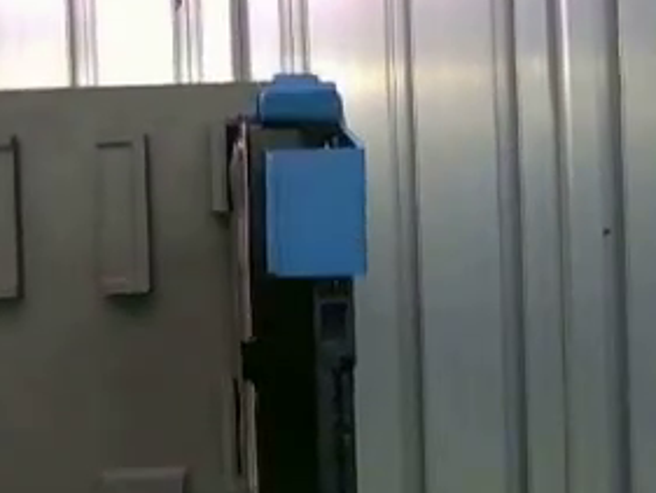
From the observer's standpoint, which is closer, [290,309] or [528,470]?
[290,309]

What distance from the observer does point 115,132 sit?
1.062ft

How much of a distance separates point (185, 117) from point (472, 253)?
0.120 metres

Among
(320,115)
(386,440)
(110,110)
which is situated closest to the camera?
(320,115)

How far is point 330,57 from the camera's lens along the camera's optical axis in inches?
13.81

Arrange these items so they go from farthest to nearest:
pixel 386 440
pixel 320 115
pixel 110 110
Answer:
pixel 386 440
pixel 110 110
pixel 320 115

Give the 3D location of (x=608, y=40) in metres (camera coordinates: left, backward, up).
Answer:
(-0.107, -0.366, 0.079)

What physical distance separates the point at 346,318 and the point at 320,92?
0.048 m

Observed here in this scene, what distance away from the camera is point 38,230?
1.081 feet

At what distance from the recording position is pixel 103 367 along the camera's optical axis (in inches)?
13.20

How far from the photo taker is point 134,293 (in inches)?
13.14

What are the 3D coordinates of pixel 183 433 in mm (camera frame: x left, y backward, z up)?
(54, -341, -69)

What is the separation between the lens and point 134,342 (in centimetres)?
33.6

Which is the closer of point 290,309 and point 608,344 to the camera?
point 290,309

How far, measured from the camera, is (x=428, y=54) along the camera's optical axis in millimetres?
356

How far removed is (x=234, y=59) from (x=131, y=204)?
0.068 m

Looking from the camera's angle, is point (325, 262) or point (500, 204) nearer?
point (325, 262)

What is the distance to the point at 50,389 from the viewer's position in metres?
0.334

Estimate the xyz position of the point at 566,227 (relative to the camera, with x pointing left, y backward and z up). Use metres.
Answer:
(-0.090, -0.367, 0.007)

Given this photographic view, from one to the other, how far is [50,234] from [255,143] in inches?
6.44

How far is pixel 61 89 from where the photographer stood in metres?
0.329

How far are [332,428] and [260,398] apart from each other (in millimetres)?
17

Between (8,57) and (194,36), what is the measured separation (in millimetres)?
71
